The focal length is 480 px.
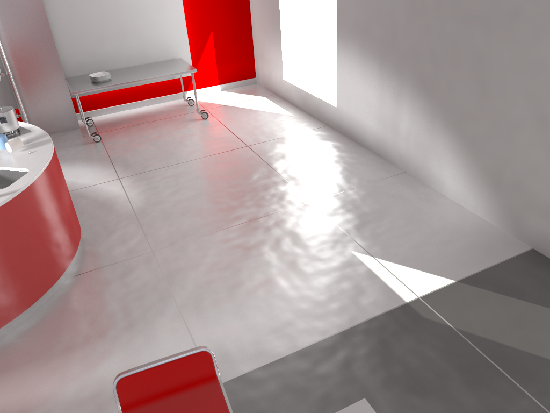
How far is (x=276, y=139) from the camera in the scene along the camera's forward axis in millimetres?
5737

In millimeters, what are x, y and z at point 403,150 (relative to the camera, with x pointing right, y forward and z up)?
(1283, 4772, 562)

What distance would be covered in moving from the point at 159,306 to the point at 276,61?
14.8ft

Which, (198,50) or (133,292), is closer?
(133,292)

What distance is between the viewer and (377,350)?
2.91m

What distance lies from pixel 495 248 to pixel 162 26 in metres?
5.04

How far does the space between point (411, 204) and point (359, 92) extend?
1.53 meters

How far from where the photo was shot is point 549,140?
3.28 meters

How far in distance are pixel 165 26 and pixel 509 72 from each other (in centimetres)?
461

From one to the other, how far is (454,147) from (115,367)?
3.17 metres

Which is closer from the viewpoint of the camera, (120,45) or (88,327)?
(88,327)

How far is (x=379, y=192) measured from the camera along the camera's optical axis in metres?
4.52

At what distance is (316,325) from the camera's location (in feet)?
10.2

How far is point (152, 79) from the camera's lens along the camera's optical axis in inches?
233

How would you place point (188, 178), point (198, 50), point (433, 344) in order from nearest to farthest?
point (433, 344)
point (188, 178)
point (198, 50)

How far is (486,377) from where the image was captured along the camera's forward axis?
2697 mm

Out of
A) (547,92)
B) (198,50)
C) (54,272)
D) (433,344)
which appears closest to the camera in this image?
(433,344)

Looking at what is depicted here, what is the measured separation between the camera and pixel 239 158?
5.34m

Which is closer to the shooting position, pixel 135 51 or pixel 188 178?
pixel 188 178

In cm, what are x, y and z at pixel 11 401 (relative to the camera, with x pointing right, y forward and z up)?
(-152, 276, -113)

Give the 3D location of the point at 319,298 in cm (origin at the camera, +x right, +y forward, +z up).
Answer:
(31, 334, -64)

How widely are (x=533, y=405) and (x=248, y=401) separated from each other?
1.52 metres

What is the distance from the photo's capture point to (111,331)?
10.5ft
